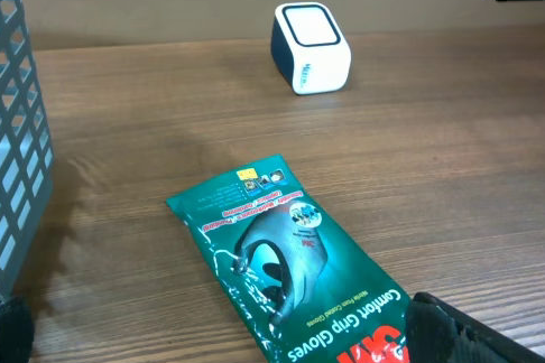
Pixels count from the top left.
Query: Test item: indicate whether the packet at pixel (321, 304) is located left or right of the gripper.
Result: right
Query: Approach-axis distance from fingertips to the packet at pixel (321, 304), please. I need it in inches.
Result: 5.7
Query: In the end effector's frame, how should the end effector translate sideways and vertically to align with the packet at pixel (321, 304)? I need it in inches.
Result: 3.1 right; 5.4 down
